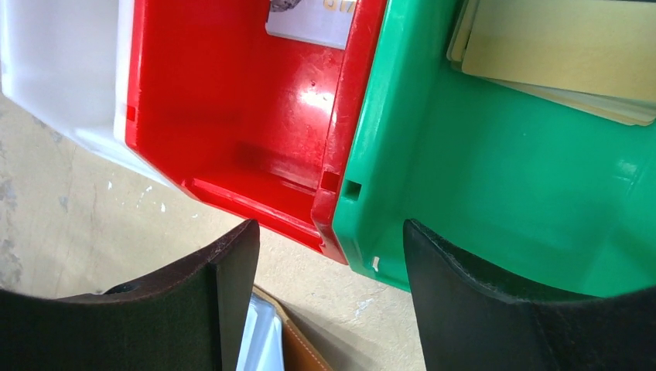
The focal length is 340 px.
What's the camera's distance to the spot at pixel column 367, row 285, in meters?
Somewhere near 0.217 meters.

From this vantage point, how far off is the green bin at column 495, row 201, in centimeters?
It's about 17.6 centimeters away.

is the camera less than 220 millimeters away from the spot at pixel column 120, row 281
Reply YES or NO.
NO

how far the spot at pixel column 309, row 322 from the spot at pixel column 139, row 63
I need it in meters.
Around 0.192 meters.

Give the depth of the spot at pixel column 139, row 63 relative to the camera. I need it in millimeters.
Roughly 159 millimeters from the viewpoint.

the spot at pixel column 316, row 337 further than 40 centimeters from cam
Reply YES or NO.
NO

